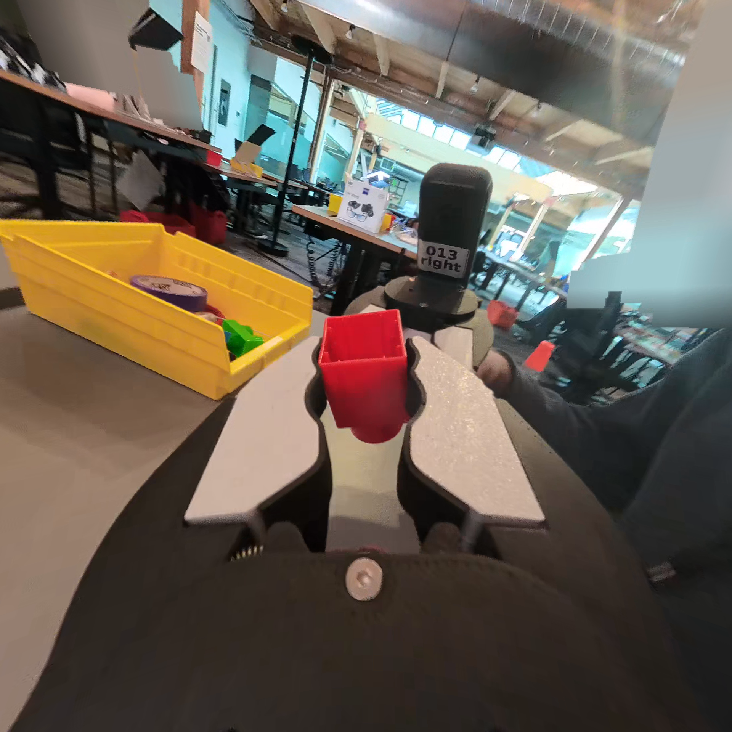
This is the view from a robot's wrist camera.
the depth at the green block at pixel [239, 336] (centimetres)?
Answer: Around 42.1 cm.
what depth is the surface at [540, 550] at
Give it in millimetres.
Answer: It's roughly 56 mm from the lens.
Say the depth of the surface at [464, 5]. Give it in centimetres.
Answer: Depth: 296.5 cm.
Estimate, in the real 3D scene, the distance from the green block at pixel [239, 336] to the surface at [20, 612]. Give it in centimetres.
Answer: Around 30.7 cm, point to point.
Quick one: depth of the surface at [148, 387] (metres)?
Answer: 0.337 m from the camera.
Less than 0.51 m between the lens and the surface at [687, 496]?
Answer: Yep.
